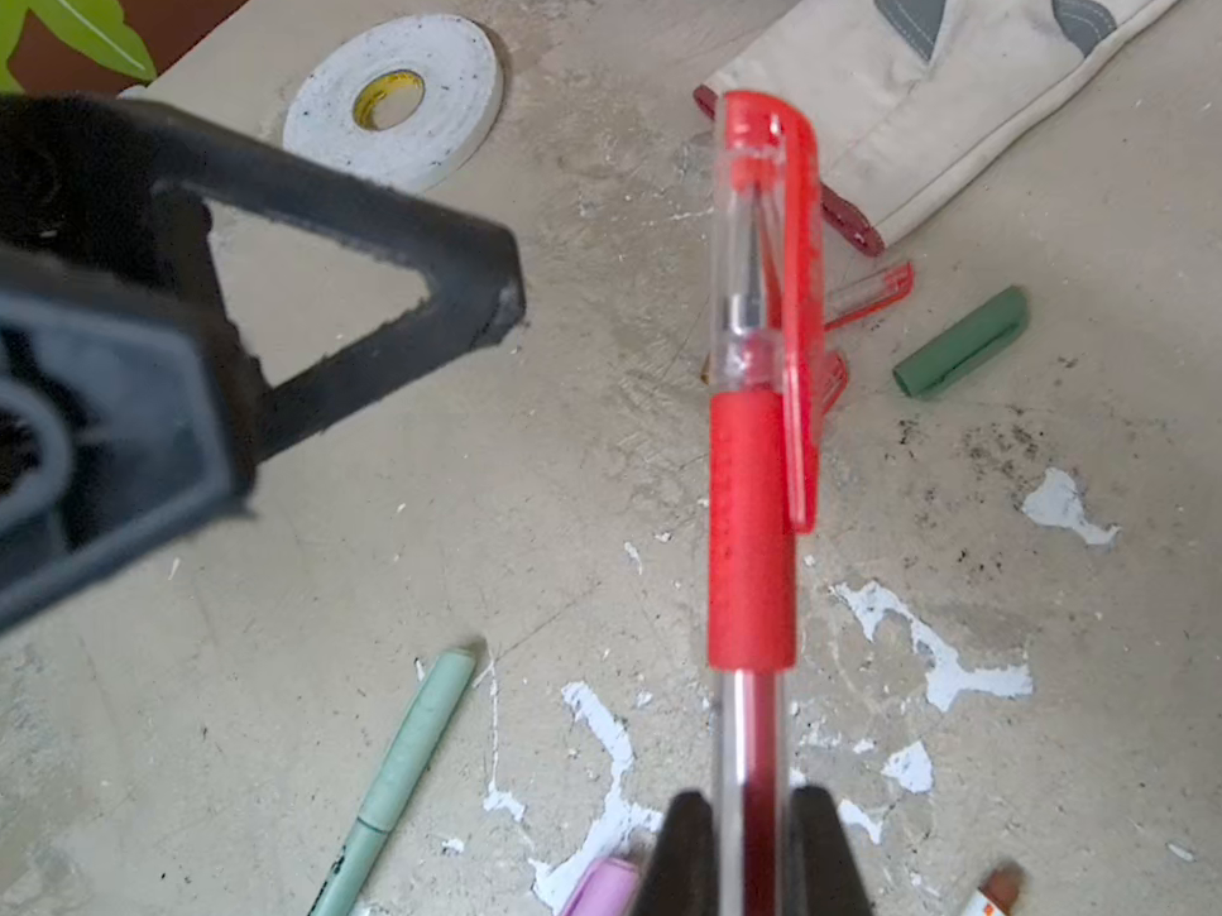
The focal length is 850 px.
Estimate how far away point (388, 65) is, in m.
0.469
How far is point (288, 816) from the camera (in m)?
0.303
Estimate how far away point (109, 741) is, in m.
0.331
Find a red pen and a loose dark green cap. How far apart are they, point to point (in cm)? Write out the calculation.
Red pen: at (751, 523), depth ~ 9.6 cm
Loose dark green cap: at (958, 344), depth ~ 32.2 cm
Offset across the image ~ 8.6 cm
Depth offset = 32.2 - 9.6 = 22.6 cm
Total distance = sqrt(offset across the image**2 + depth offset**2) = sqrt(8.6**2 + 22.6**2) = 24.2 cm
